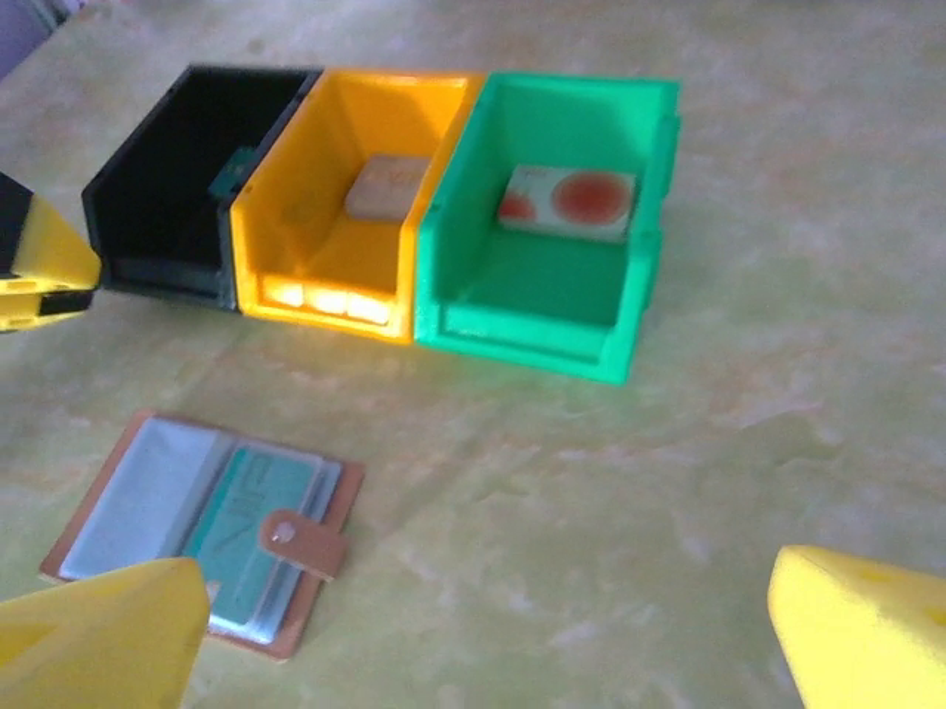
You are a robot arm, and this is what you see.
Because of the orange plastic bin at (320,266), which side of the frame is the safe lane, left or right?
right
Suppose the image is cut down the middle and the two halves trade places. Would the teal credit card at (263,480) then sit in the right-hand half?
yes
